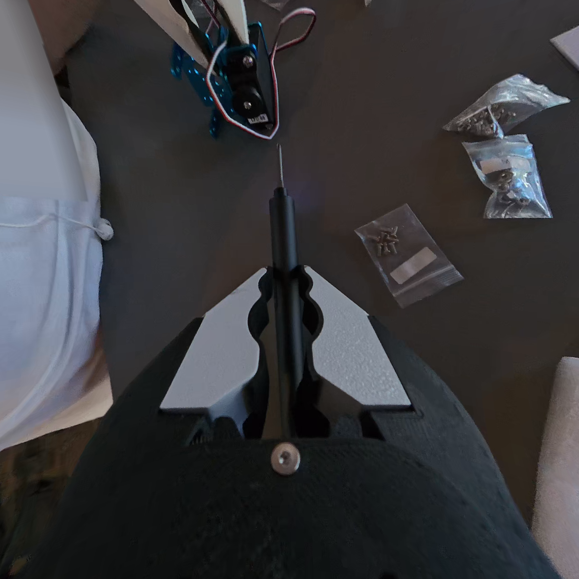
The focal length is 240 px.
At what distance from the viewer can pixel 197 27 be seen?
0.153 metres

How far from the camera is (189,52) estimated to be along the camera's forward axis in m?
0.158

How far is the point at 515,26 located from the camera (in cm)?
17.6

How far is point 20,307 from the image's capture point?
0.498 ft

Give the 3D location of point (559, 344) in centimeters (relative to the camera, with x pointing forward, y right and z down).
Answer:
(13.6, 15.1, 3.1)

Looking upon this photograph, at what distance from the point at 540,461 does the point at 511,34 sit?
0.919 feet

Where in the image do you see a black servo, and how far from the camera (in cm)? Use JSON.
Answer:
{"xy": [247, 94], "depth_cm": 15.7}

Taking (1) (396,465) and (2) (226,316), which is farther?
(2) (226,316)

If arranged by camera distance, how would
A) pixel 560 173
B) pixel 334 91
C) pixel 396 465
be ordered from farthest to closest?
pixel 334 91, pixel 560 173, pixel 396 465

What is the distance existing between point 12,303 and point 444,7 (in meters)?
0.374

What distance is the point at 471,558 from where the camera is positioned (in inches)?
1.51

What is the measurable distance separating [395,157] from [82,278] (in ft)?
0.832

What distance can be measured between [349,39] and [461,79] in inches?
3.88

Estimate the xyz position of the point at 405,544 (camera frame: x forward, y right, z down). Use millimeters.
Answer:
(40, 19, 42)

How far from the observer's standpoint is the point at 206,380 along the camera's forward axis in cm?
7.1

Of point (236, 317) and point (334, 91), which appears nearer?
point (236, 317)

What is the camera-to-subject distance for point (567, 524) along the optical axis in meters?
0.114

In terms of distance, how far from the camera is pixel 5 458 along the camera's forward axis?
52.37 inches

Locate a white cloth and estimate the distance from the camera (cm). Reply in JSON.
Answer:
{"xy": [40, 282], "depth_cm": 16.2}

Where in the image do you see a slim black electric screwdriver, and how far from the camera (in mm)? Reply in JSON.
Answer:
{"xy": [283, 250], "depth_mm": 148}
